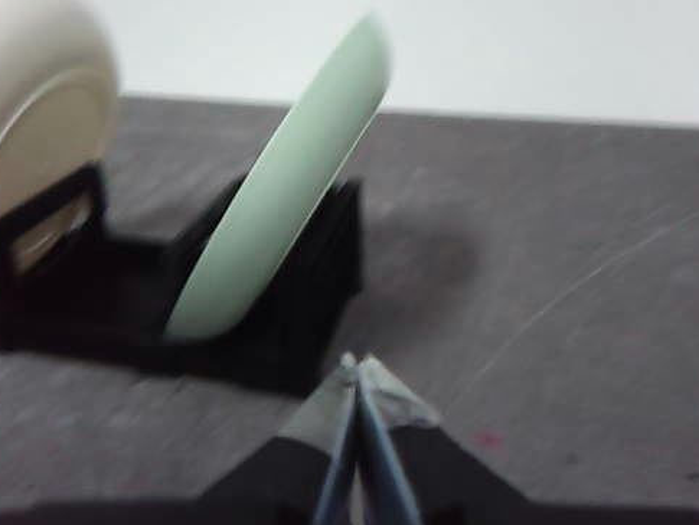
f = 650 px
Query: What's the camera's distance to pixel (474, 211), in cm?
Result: Estimated at 54 centimeters.
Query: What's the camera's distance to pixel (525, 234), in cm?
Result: Estimated at 50 centimeters.
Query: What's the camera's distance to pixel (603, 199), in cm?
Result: Estimated at 55 centimeters.
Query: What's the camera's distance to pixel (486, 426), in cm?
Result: Estimated at 32 centimeters.
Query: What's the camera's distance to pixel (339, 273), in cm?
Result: Estimated at 38 centimeters.
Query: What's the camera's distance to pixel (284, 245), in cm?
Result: Estimated at 27 centimeters.
